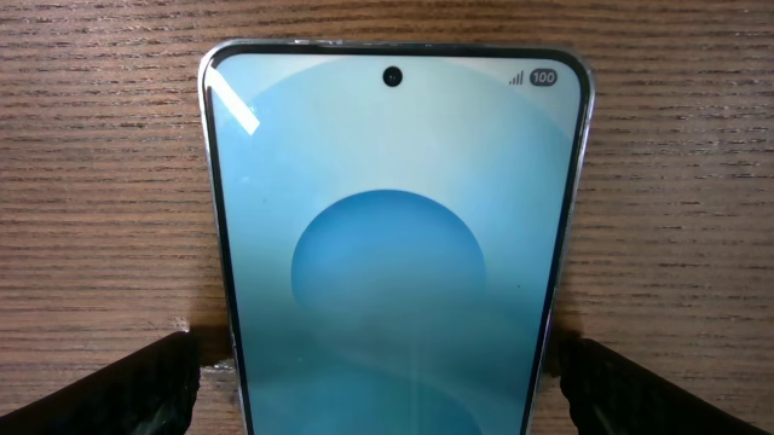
fingertips to the phone at pixel x=396, y=149 under 0.12m? Answer yes or no.
Yes.
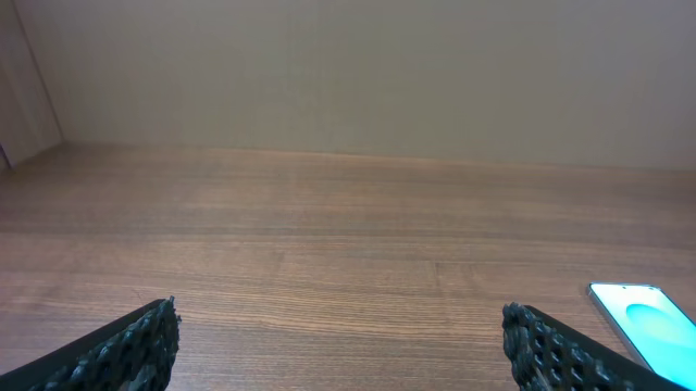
fingertips to the phone at pixel x=654, y=326 under 0.47m? Answer yes or no.
Yes.
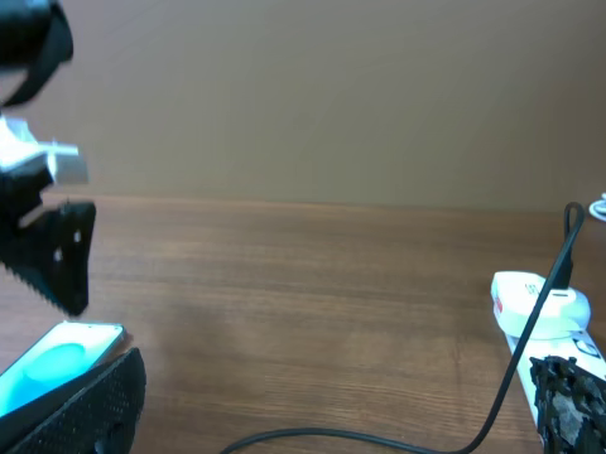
fingertips to the phone at pixel x=72, y=347 under 0.2m? Answer yes or no.
No.
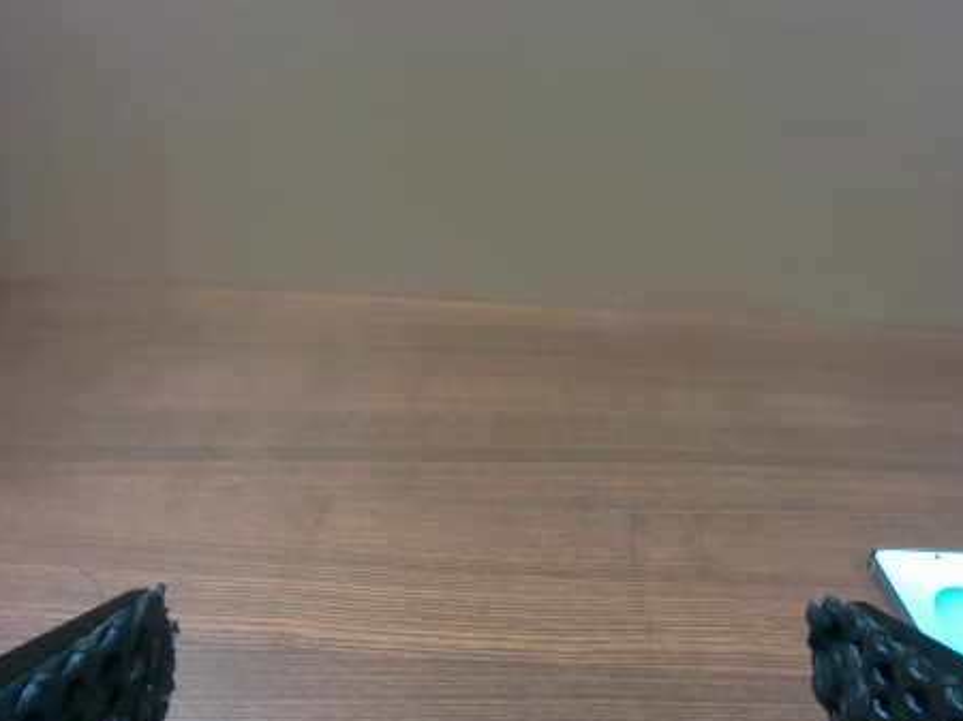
fingertips to the phone at pixel x=957, y=591 under 0.6m? Answer yes or no.
Yes.
